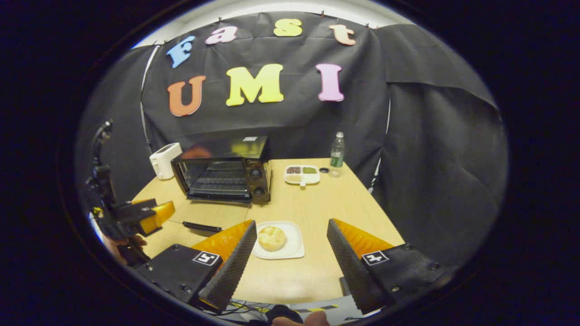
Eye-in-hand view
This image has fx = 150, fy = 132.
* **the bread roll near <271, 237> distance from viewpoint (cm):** 32
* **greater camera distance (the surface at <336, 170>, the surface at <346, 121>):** surface at <346, 121>
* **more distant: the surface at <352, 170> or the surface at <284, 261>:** surface at <352, 170>
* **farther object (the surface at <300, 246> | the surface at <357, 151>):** surface at <357, 151>
